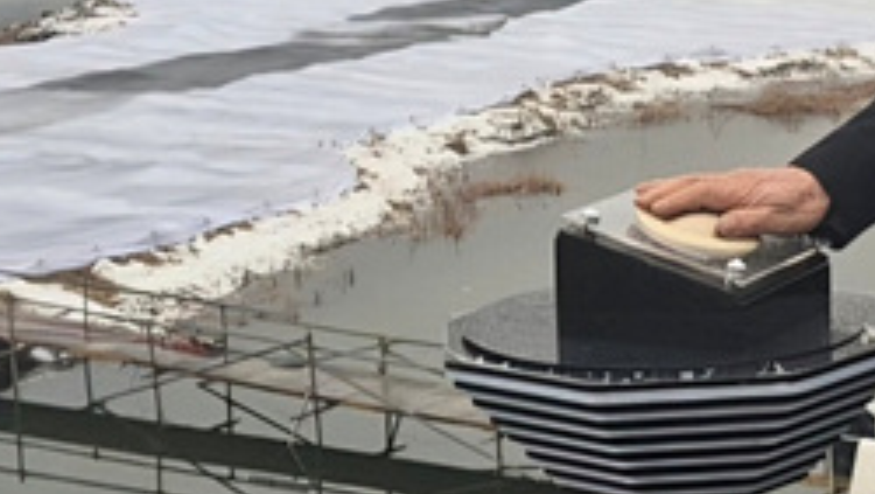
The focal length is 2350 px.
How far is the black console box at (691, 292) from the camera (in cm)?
218.4
